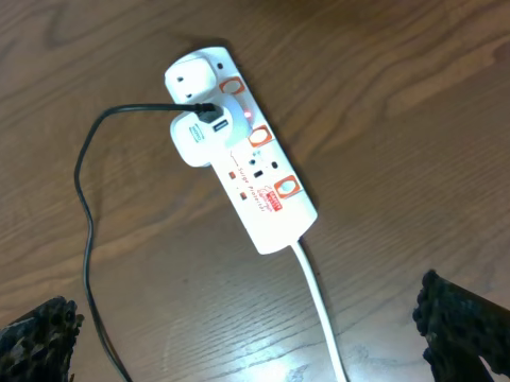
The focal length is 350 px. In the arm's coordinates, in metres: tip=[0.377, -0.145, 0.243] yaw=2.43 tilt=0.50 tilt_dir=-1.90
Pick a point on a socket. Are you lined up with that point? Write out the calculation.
Socket: pixel (241, 149)
Spot straight below the gripper: (282, 235)
Gap right in the image: about -0.037 m
Gap up in the image: about 0.080 m
Image right, in the arm's axes = (cos(yaw), sin(yaw)) = (cos(2.43), sin(2.43)) = (-0.757, 0.653)
Image up, in the arm's axes = (-sin(yaw), cos(yaw)) = (-0.653, -0.757)
Move = gap right * image right + gap up * image up = -0.037 * (-0.757, 0.653) + 0.080 * (-0.653, -0.757) = (-0.024, -0.085) m
Target = tip + move = (0.377, -0.145) + (-0.024, -0.085) = (0.353, -0.230) m
Distance to move = sqrt((-0.024)^2 + (-0.085)^2) = 0.088 m
Lined up (within 0.02 m)? 0.088 >= 0.02, so no
